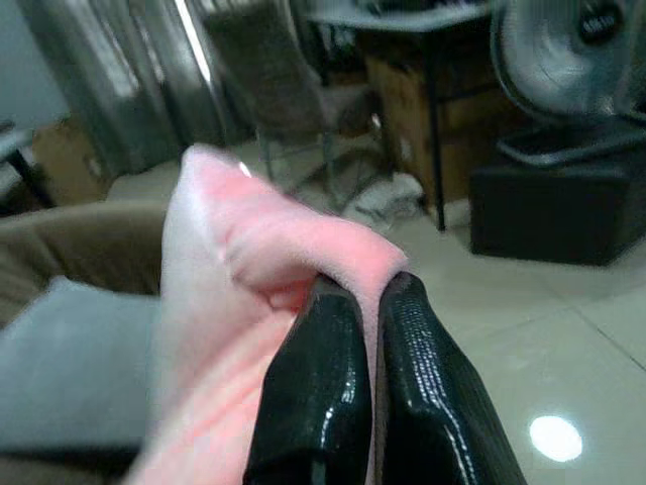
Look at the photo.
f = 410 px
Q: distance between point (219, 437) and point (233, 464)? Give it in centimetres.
0.9 cm
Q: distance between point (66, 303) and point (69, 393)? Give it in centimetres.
14.5 cm
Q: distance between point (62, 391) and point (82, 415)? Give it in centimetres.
3.8 cm
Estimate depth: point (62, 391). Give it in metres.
0.476 m
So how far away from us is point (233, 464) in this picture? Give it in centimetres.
8.1 cm
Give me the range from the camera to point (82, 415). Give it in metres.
0.468 m
